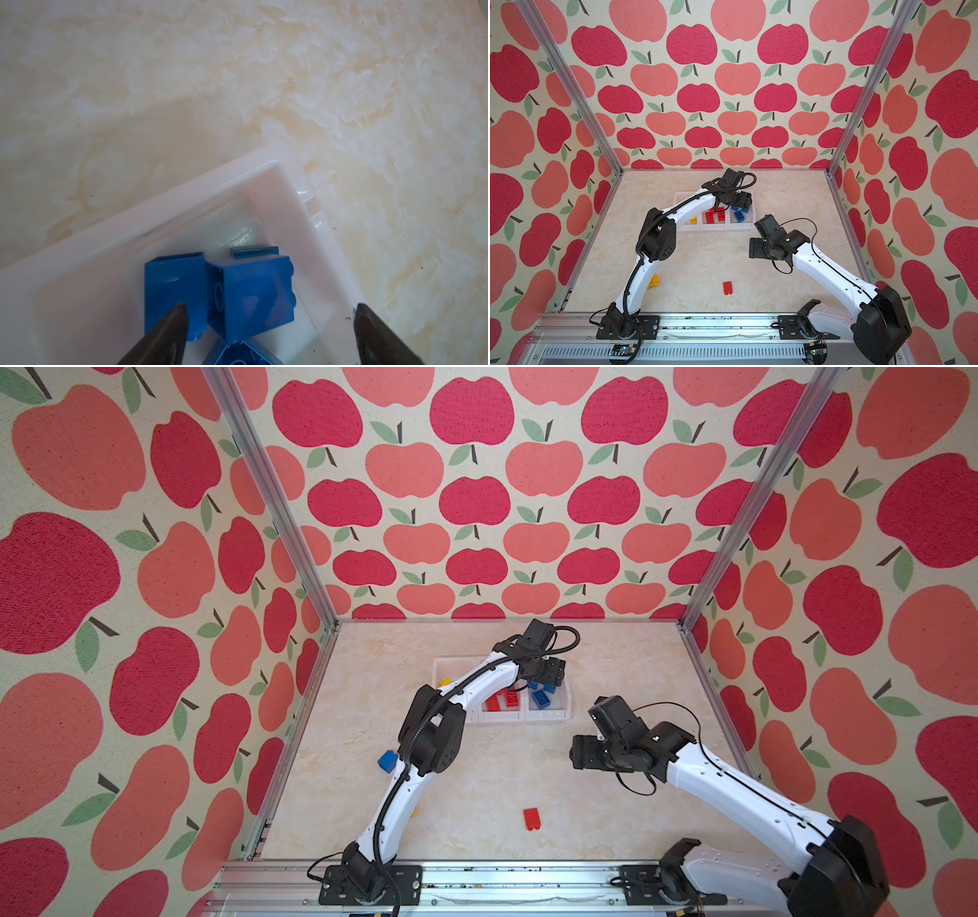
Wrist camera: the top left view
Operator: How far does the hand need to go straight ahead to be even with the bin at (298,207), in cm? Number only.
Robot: 3.0
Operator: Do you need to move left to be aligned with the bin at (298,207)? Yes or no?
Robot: No
